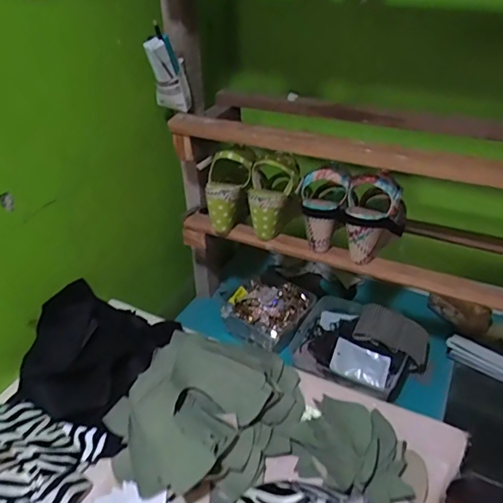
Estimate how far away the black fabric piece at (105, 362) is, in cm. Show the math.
Edge pixels: (109, 304), (55, 420)
Actual span ≈ 19.2 cm
Span in the image = sqrt((109 - 55)^2 + (420 - 304)^2) = 128 px
Focal length ≈ 470 px
Distance from the camera = focal length * actual span / span in the image = 470 * 19.2 / 128 = 70.5 cm
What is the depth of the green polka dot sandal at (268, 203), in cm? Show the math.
Edge pixels: (278, 161), (258, 238)
Actual span ≈ 13.8 cm
Span in the image = sqrt((278 - 258)^2 + (238 - 161)^2) = 80 px
Distance from the camera = focal length * actual span / span in the image = 470 * 13.8 / 80 = 81.1 cm
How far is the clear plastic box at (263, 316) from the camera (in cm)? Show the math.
Edge pixels: (227, 297), (293, 336)
Actual span ≈ 16.0 cm
Span in the image = sqrt((293 - 227)^2 + (336 - 297)^2) = 77 px
Distance from the camera = focal length * actual span / span in the image = 470 * 16.0 / 77 = 97.7 cm
